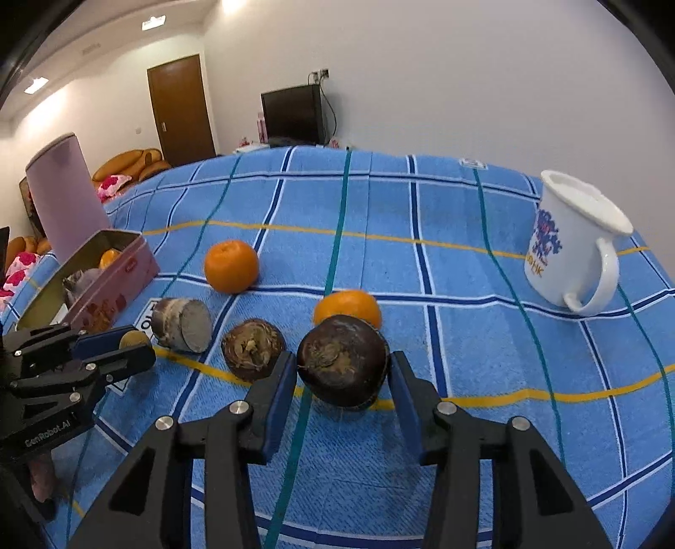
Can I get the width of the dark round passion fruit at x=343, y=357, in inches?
About 1.6 inches.

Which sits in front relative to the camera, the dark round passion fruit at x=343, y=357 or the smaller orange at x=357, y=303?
The dark round passion fruit.

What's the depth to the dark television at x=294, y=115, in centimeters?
About 153.7 centimeters.

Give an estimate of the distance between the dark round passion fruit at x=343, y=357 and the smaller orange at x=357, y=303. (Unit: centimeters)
About 4.1 centimeters.

